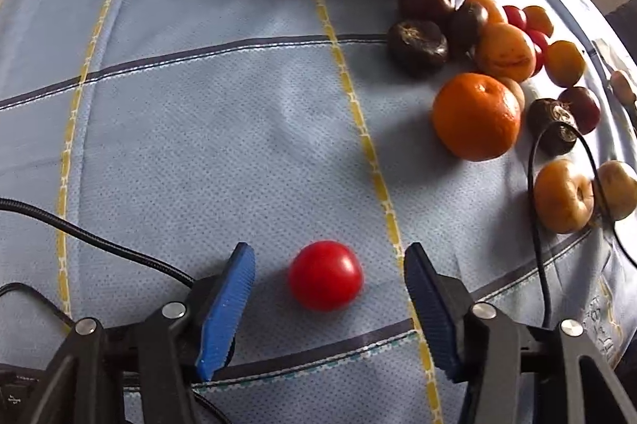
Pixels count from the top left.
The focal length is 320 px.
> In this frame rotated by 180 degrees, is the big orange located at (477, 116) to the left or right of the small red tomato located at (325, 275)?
left
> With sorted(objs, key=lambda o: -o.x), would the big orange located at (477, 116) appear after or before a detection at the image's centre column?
before
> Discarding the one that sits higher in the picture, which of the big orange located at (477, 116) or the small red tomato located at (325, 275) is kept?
the small red tomato
